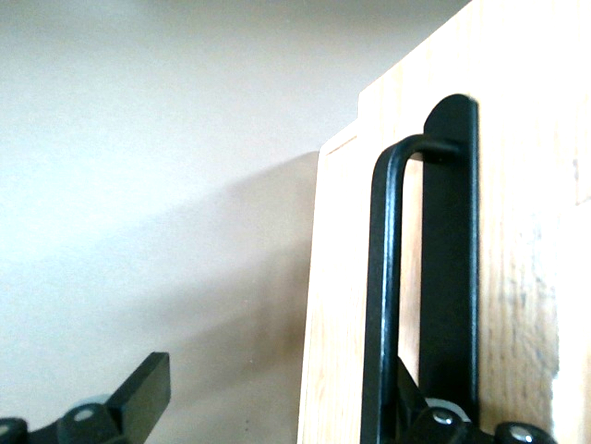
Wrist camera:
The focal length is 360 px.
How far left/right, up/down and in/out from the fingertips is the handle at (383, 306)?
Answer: 4.2 cm right, then 3.1 cm up, then 3.4 cm back
